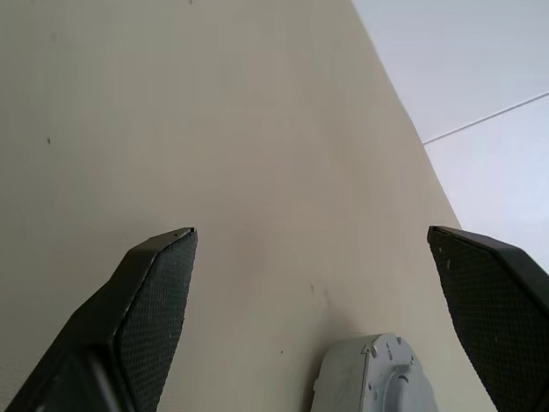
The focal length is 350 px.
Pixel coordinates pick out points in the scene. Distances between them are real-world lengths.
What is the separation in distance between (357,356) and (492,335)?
11.6cm

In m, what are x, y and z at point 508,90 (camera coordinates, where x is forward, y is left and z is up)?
(0.482, -0.331, 0.163)

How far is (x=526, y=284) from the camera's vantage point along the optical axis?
63 mm

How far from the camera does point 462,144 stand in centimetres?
54.1

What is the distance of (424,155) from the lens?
58.8 cm

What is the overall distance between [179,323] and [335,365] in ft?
0.392

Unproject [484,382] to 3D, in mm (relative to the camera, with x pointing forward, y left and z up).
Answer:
(77, -48, -40)

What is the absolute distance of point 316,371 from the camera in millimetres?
182

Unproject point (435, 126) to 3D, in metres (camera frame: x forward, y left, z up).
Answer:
(0.540, -0.253, 0.124)

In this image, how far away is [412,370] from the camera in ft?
0.633

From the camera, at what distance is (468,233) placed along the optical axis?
0.297 ft

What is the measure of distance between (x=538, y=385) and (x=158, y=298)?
0.241ft

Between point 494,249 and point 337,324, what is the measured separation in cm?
15.1

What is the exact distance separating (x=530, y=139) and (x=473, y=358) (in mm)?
562

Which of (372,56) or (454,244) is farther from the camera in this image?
(372,56)

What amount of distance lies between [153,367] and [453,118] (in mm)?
570

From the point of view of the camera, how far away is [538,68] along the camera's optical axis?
45.5cm

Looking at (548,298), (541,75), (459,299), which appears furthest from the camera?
(541,75)

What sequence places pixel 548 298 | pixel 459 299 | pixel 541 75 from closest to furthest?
pixel 548 298, pixel 459 299, pixel 541 75

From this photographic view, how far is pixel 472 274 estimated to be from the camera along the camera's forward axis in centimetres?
7.9

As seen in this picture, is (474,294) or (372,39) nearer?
(474,294)

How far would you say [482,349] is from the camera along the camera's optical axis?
75mm

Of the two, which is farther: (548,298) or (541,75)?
(541,75)
